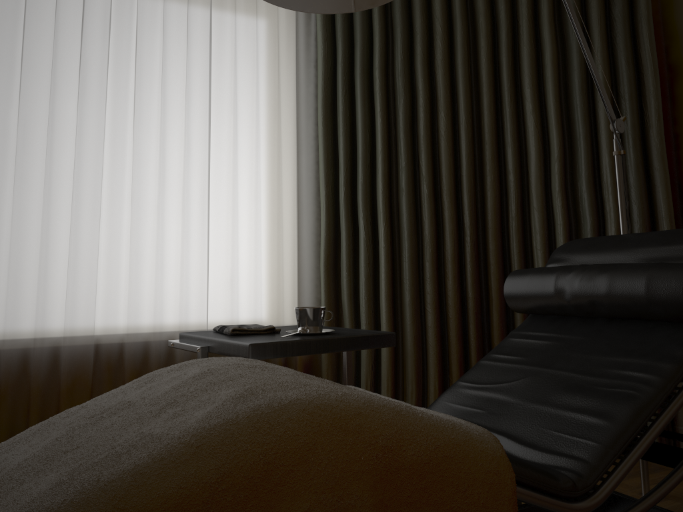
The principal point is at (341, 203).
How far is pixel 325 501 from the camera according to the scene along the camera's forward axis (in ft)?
2.56

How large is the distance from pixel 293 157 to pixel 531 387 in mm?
1773

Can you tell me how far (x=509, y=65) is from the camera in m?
2.63

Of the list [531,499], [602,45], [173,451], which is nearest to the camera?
[173,451]

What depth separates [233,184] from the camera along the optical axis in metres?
2.70

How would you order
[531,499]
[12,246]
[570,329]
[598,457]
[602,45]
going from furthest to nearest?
[602,45]
[12,246]
[570,329]
[598,457]
[531,499]

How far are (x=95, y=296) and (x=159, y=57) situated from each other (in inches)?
42.6

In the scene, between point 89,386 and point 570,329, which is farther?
point 89,386

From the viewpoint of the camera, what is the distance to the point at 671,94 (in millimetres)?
2579

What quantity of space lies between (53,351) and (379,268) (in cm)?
140

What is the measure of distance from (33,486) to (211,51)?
228 centimetres

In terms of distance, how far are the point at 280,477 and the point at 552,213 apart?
2.09 meters

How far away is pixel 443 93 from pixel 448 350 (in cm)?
114

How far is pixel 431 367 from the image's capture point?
2527mm

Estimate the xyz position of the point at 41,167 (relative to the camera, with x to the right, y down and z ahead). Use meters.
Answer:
(-1.21, -0.14, 2.38)

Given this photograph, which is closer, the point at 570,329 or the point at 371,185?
the point at 570,329

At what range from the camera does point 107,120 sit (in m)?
2.53

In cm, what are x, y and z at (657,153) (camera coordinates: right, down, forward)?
(127, -20, 237)

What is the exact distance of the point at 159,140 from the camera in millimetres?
2581

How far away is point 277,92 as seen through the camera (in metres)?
2.86

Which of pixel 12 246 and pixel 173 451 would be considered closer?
pixel 173 451

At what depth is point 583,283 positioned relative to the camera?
1.48 m

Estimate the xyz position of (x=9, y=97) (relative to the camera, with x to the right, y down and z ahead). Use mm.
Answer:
(-1326, -423, 2349)
